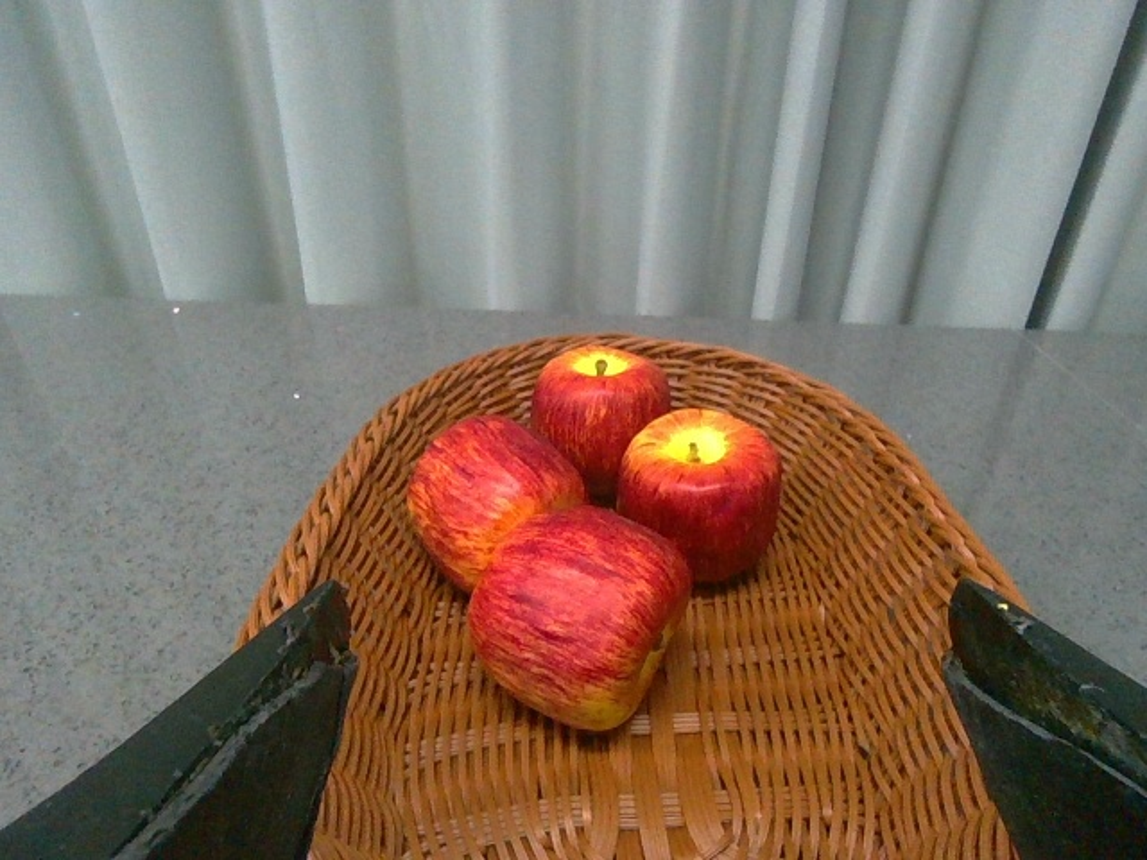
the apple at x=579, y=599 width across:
0.062 m
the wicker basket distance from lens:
0.245 m
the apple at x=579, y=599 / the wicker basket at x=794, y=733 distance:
0.095 m
